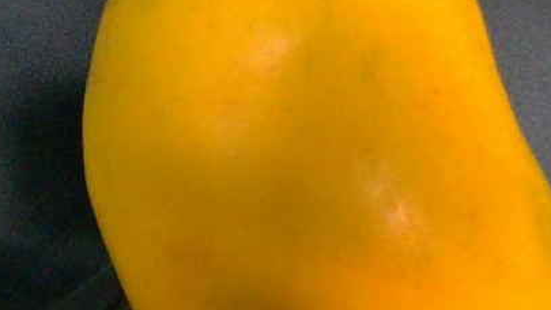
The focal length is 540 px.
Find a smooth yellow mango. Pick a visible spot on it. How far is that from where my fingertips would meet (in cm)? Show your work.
Where the fingertips would meet: pixel (379, 232), depth ~ 10.0 cm
Smooth yellow mango: pixel (324, 144), depth ~ 6.0 cm
Forward = object depth - fingertip depth = 6.0 - 10.0 = -4.0 cm
Right of the fingertips ~ -0.9 cm
Down from the fingertips ~ -1.9 cm
Total distance = sqrt(forward**2 + right**2 + down**2) = sqrt((-4.0)**2 + (-0.9)**2 + (-1.9)**2) = 4.5 cm
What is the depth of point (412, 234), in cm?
6.0
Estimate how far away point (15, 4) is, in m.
0.088
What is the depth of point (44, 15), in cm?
9.0
